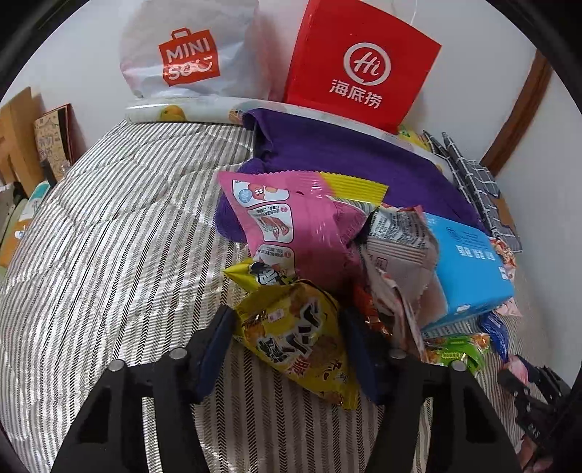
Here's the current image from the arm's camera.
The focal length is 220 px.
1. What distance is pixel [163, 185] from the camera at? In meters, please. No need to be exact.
~0.18m
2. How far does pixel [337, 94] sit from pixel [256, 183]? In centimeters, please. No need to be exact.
~33cm
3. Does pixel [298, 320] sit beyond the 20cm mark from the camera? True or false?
false
